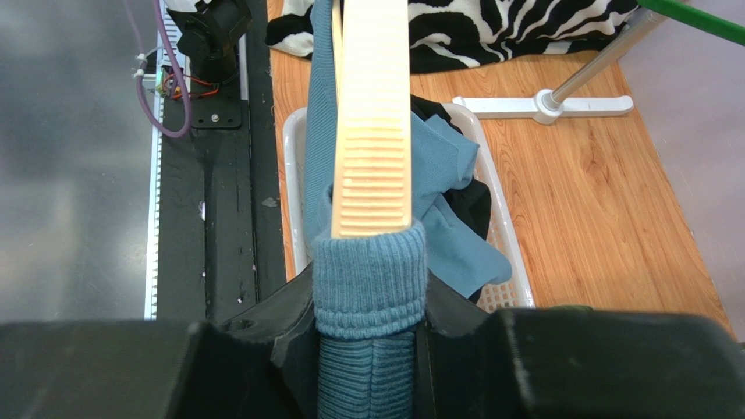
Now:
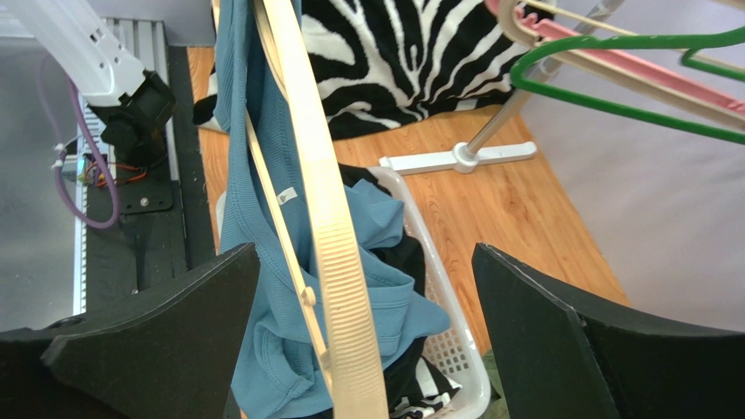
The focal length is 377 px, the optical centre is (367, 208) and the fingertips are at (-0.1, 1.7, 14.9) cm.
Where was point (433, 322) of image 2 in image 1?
[495, 270]
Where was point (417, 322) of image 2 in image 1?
[479, 266]
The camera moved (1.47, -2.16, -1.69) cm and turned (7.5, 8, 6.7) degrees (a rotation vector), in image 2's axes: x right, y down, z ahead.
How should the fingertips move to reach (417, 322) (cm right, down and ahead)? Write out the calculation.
Same point in image 1: (479, 266)
Lens distortion: small
Corrected for the turn = (479, 266) rotated by (-7.5, -8, -6.7) degrees = (435, 305)
Shift in x = 435 - 417 = 18 px
Pixels from centre = 435 - 367 = 68 px
Depth = (focal length * move right - pixels from centre * move ahead) / shift = (377 * 1.47 - 68 * (-1.69)) / 18 = (554.19 - (-114.92)) / 18 = 669.11 / 18 = 37.2 cm
Right of the camera ≈ 4.9 cm
Down from the camera ≈ 11.4 cm
Offset = (right, down, depth) - fingertips = (4.9, 11.4, 37.2) - (-0.1, 1.7, 14.9) = (5.0, 9.7, 22.3) cm
Between the fingers? no
